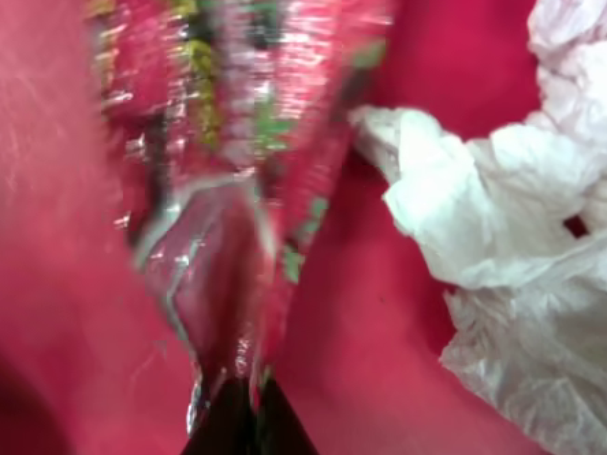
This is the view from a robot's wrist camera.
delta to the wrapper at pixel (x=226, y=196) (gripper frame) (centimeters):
left 0.5; up 4.2; forward 1.1
